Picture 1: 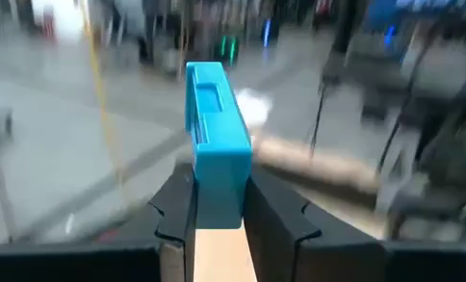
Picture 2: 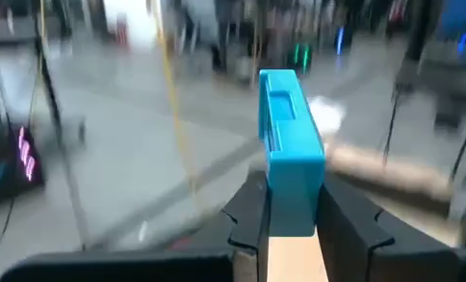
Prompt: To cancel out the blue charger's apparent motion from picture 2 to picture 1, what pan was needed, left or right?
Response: left

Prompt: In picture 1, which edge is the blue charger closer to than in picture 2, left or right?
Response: left

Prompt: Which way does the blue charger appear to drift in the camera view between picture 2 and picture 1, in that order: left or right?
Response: left

